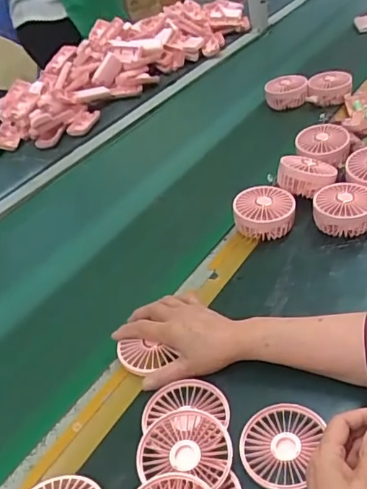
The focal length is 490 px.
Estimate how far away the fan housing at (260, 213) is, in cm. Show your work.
Endpoints: (232, 210), (295, 210)
Actual size ~ 9.3 cm
Apparent size = 295 - 232 = 63 px
Distance = focal length * actual size / apparent size = 490 * 9.3 / 63 = 72.3 cm
